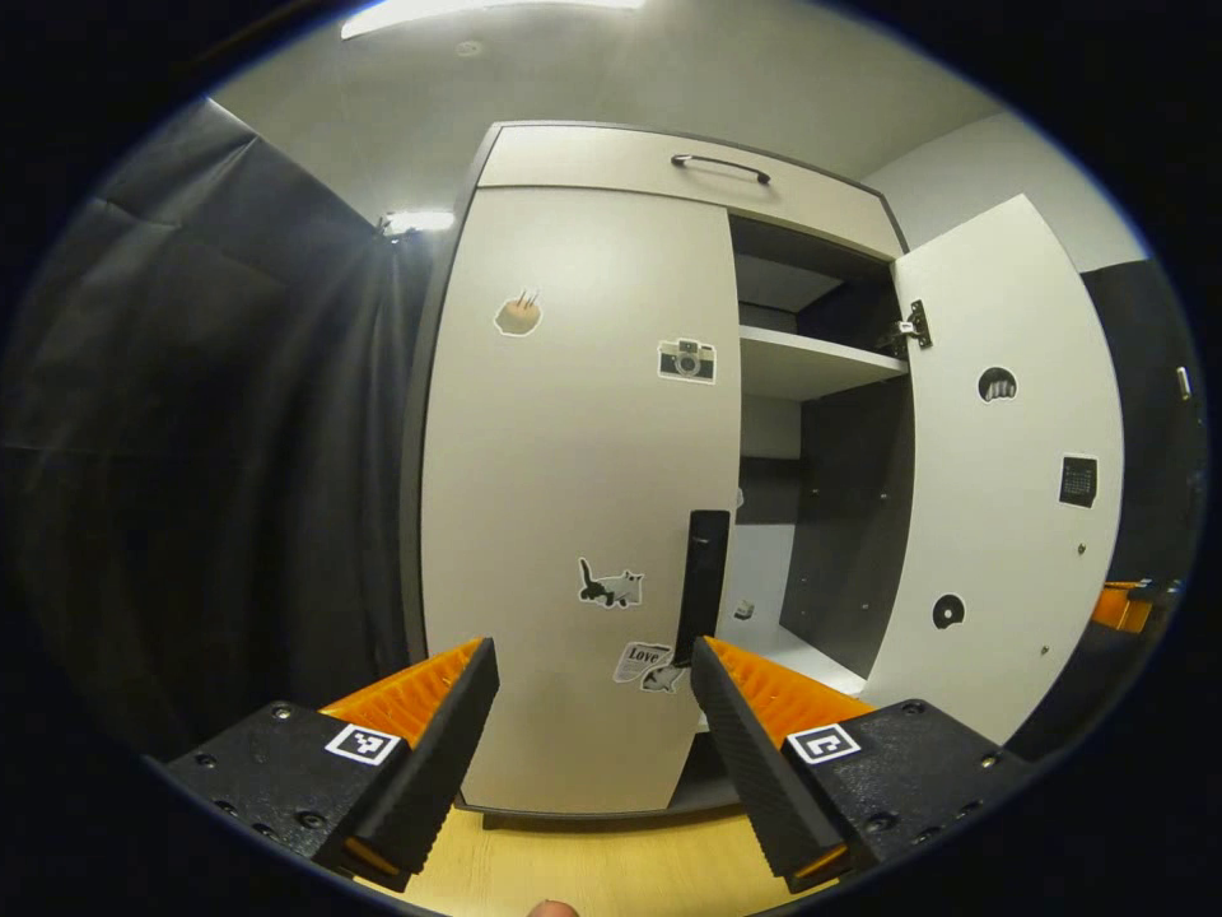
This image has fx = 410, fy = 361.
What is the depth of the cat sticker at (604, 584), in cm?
30.4
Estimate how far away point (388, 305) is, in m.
0.910
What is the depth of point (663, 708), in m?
0.295
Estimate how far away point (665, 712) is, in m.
0.295
